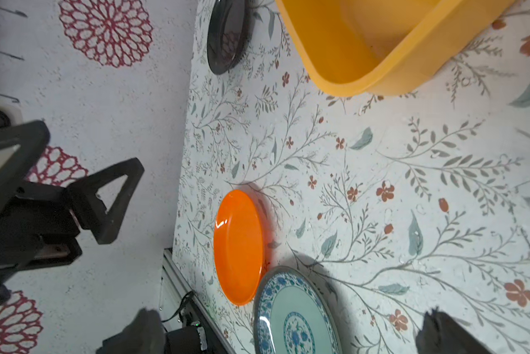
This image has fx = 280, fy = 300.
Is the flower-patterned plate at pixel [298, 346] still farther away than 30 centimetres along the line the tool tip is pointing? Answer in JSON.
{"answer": false}
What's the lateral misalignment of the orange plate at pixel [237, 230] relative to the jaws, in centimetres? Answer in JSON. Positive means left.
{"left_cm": 9}
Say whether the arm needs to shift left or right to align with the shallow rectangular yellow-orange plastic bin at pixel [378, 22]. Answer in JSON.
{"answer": "right"}
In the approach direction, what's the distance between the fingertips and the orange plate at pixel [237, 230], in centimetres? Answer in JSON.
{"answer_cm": 28}
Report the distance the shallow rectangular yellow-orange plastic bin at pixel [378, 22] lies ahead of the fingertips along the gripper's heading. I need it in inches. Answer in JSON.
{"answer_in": 8}
